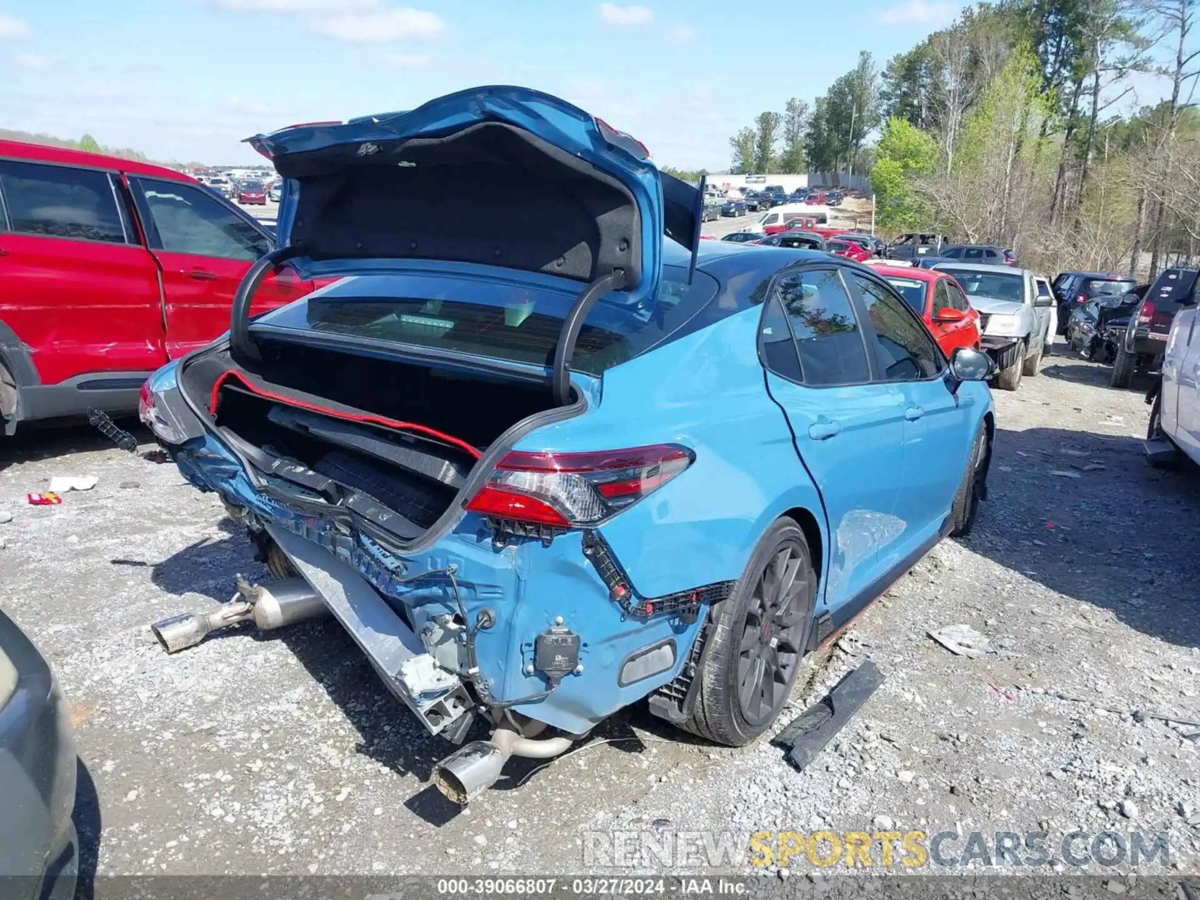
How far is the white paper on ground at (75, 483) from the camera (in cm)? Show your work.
Opposite edges: (49, 484), (96, 484)
True size ≈ 30.7 cm
Size in pixels = 96 - 49 = 47 px
Focal length ≈ 920 px
Distance = focal length * true size / size in pixels = 920 * 30.7 / 47 = 600.9 cm
